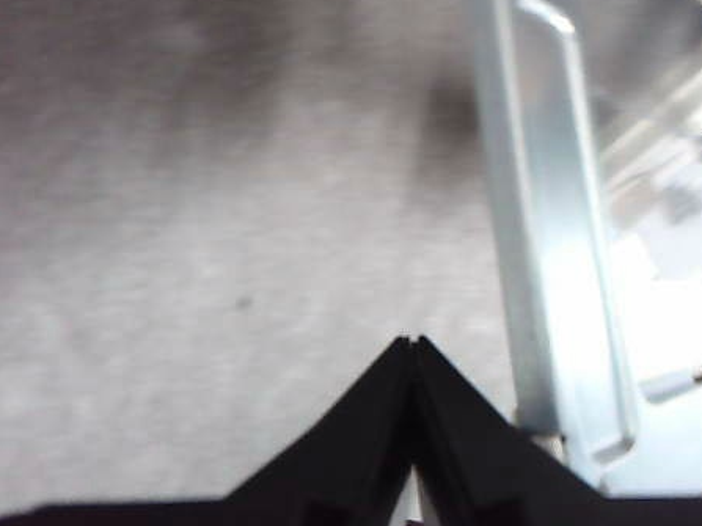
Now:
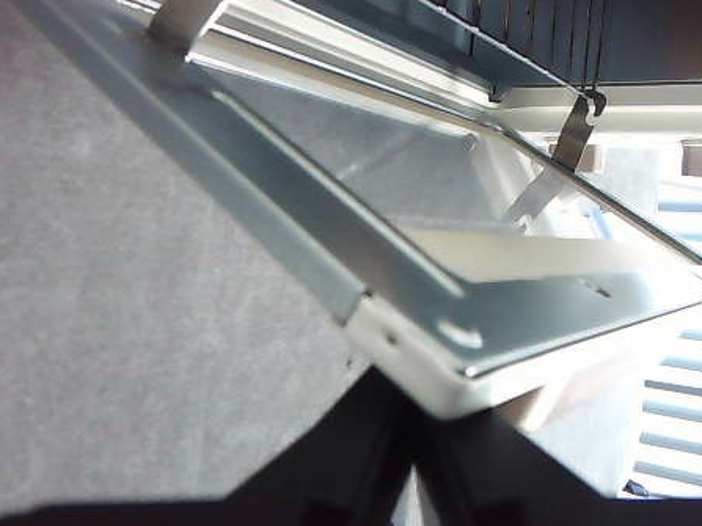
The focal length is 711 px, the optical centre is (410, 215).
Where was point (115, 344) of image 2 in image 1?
[384, 190]
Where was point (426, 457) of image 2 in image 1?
on the gripper
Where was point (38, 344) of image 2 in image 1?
[321, 170]
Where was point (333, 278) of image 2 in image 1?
moved
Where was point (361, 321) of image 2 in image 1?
moved
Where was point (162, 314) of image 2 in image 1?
[428, 169]
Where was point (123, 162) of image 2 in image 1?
out of view
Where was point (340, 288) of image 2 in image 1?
moved
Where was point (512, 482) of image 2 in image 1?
on the gripper
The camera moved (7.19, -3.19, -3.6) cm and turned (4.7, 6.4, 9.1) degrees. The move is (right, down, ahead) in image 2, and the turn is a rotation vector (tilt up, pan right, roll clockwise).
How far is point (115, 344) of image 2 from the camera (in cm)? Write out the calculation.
In image 1: (384, 190)
Lens distortion: small
Without the rotation = (384, 190) rotated by (-4.7, -6.4, -9.1) degrees = (305, 259)
Shift in x = 305 − 115 = 190 px
Pixels from centre = 305 − 410 = -105 px
Depth = (focal length × move right − pixels from centre × move ahead) ÷ shift = (711 × 7.19 − (-105) × (-3.6)) ÷ 190 = (5112.09 − 378) ÷ 190 = 4734.09 ÷ 190 = 24.9 cm
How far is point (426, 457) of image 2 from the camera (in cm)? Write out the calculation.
In image 1: it moves with the camera, so can't triangulate
Depth ≈ 10.3 cm
